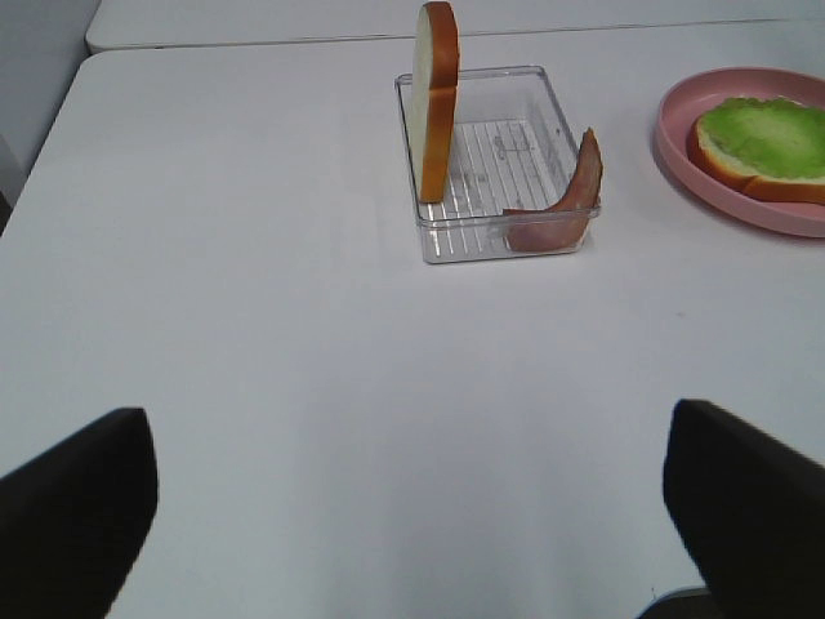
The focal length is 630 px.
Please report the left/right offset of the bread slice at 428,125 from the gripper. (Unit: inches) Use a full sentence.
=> For the fingers to line up with the bread slice at 428,125, the hand should shift 0.8 inches to the right.
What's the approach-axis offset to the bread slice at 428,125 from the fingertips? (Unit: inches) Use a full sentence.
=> Along where the gripper points, the separation between its tips and the bread slice at 428,125 is 14.9 inches.
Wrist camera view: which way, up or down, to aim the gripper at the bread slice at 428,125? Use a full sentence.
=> In my own camera frame, to point at the bread slice at 428,125 I have to go up.
